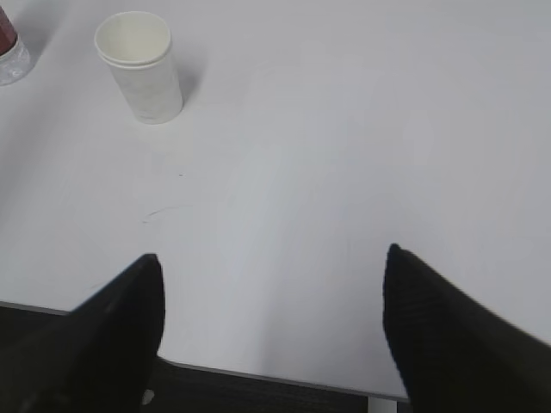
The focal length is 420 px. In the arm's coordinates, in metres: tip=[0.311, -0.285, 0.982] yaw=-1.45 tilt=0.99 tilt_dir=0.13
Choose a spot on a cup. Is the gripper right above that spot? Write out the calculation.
Cup: pixel (133, 40)
Where the gripper would land: (274, 387)
Error right in the image ≈ -0.131 m
Error up in the image ≈ 0.302 m
Image right, in the arm's axes = (cos(yaw), sin(yaw)) = (cos(-1.45), sin(-1.45)) = (0.121, -0.993)
Image up, in the arm's axes = (-sin(yaw), cos(yaw)) = (0.993, 0.121)
Move = error right × image right + error up × image up = -0.131 × (0.121, -0.993) + 0.302 × (0.993, 0.121) = (0.284, 0.167) m
Goal = tip + move = (0.311, -0.285) + (0.284, 0.167) = (0.595, -0.118) m
Length of the move = √(0.284² + 0.167²) = 0.329 m
Lined up (within 0.02 m)? 0.329 ≥ 0.02, so no
